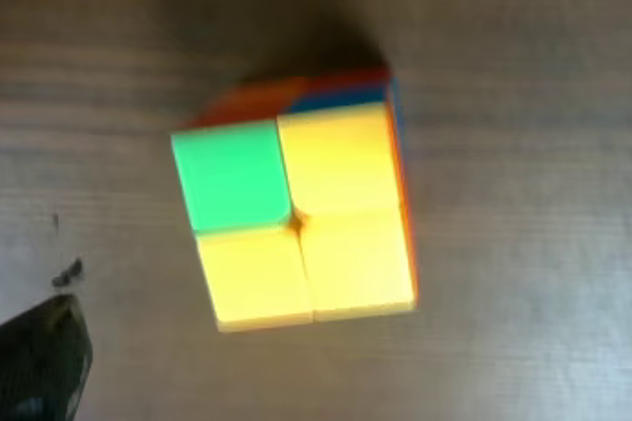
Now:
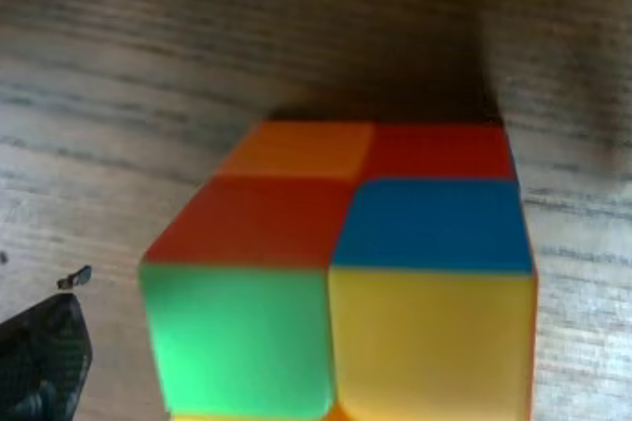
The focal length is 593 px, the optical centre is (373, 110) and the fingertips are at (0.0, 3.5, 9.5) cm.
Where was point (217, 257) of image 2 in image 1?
[218, 122]
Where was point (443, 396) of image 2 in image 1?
[352, 188]
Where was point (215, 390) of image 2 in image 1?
[222, 211]
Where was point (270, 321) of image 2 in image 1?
[249, 157]
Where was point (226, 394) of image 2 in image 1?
[228, 212]
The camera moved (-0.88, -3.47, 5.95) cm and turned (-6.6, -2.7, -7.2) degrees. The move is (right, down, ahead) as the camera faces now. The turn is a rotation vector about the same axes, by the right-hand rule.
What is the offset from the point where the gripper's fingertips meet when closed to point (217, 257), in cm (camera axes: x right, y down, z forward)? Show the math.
In image 1: (218, 122)
Lens distortion: small
Corrected for the turn = (218, 122) rotated by (6.6, 2.7, 7.2) degrees = (251, 36)
Shift in y = 36 - 257 = -221 px
Pixels from centre = 36 - 110 = -74 px
Depth = (focal length * move down - pixels from centre * move ahead) / shift = (593 * (-3.47) - (-74) * 5.95) / (-221) = (-2057.71 - (-440.3)) / (-221) = -1617.41 / (-221) = 7.3 cm
Right of the camera = (x - centre x) * depth / focal length = (217 - 373) * 7.3 / 593 = -1.9 cm
Down from the camera = (y - centre y) * depth / focal length = (257 - 110) * 7.3 / 593 = 1.8 cm
From the fingertips = (right, down, depth) - fingertips = (-1.9, 1.8, 7.3) - (0.0, 3.5, 9.5) = (-1.9, -1.7, -2.2) cm
Would the fingertips close on that exact spot? no
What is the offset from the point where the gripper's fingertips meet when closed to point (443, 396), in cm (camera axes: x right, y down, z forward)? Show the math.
In image 1: (352, 188)
Lens distortion: small
Corrected for the turn = (352, 188) rotated by (6.6, 2.7, 7.2) degrees = (375, 118)
Shift in y = 118 - 396 = -278 px
Pixels from centre = 118 - 110 = 8 px
Depth = (focal length * move down - pixels from centre * move ahead) / shift = (593 * (-3.47) - 8 * 5.95) / (-278) = (-2057.71 - 47.6) / (-278) = -2105.31 / (-278) = 7.6 cm
Right of the camera = (x - centre x) * depth / focal length = (443 - 373) * 7.6 / 593 = 0.9 cm
Down from the camera = (y - centre y) * depth / focal length = (396 - 110) * 7.6 / 593 = 3.7 cm
From the fingertips = (right, down, depth) - fingertips = (0.9, 3.7, 7.6) - (0.0, 3.5, 9.5) = (0.9, 0.2, -1.9) cm
Would the fingertips close on that exact spot? yes
